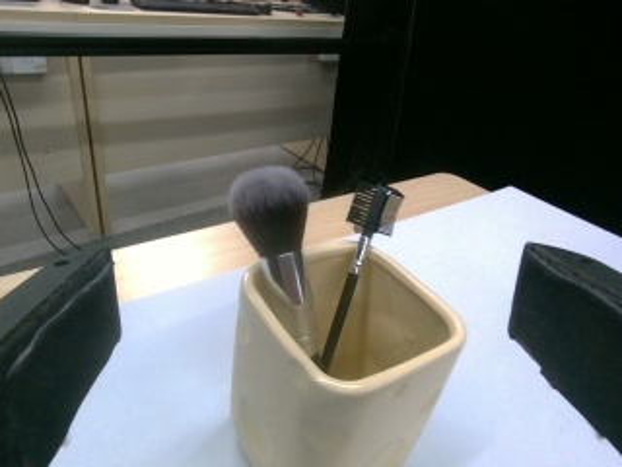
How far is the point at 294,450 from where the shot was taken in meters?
0.173

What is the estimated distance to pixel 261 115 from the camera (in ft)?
5.512

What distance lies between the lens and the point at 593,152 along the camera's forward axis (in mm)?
973

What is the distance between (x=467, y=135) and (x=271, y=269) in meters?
1.202

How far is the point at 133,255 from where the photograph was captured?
1.283ft

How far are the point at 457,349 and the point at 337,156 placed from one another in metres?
1.349

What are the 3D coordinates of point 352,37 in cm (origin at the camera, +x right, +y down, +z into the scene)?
(12.3, -58.7, 128.2)

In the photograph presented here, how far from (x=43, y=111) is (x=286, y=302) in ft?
4.094

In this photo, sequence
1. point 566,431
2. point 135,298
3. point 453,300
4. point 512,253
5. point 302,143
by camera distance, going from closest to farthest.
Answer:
1. point 566,431
2. point 135,298
3. point 453,300
4. point 512,253
5. point 302,143

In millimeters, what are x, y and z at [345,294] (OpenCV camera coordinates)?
(17, 32, 221)

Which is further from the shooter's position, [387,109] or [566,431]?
[387,109]

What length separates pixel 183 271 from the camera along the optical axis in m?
0.381

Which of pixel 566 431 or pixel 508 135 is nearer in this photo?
pixel 566 431

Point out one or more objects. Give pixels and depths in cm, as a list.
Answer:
- cup (346, 388): 14.7 cm

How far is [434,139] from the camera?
4.505 feet

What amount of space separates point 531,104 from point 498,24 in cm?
22.4

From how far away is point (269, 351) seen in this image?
17.0 cm

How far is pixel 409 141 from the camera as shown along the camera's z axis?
1478mm
